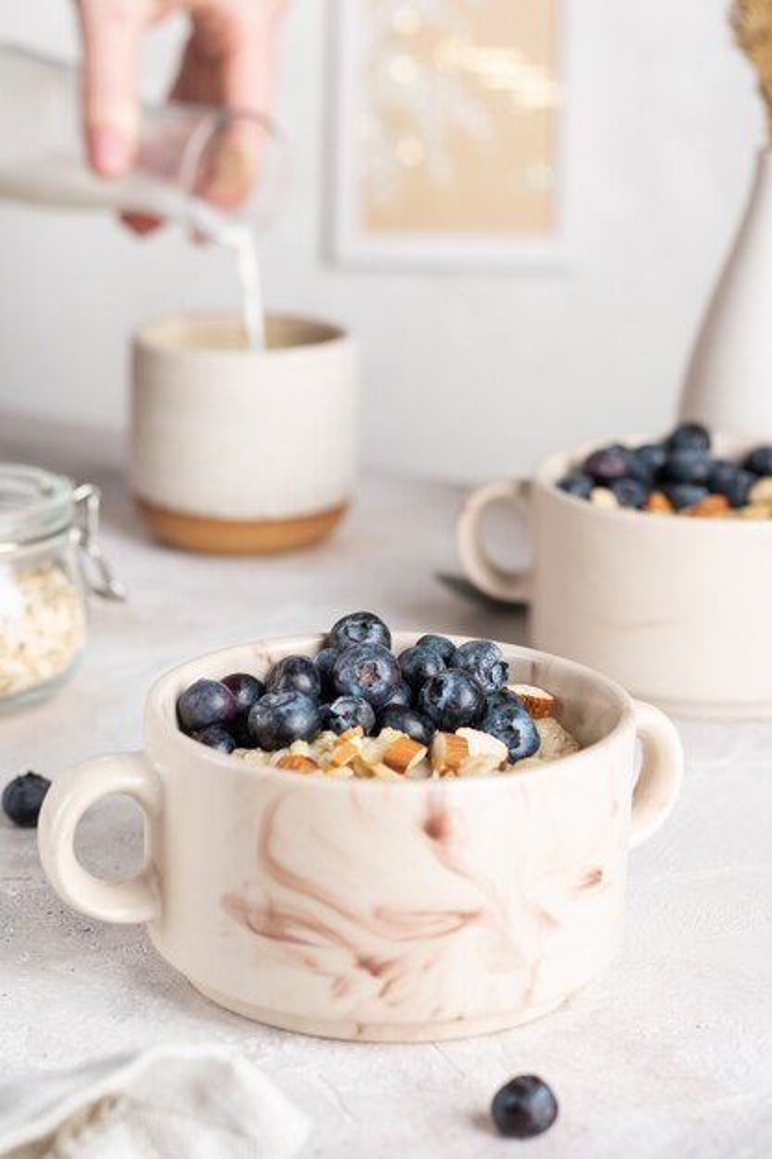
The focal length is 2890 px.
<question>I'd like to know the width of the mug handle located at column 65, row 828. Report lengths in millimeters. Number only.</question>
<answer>30</answer>
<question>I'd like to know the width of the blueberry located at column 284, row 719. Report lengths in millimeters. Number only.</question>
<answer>17</answer>
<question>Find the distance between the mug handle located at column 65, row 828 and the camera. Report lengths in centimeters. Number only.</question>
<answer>68.9</answer>
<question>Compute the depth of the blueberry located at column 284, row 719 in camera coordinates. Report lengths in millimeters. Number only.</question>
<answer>711</answer>
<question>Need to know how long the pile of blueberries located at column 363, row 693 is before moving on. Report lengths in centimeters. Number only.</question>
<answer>8.5</answer>
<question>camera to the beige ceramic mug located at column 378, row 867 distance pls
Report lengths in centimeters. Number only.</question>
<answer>66.4</answer>
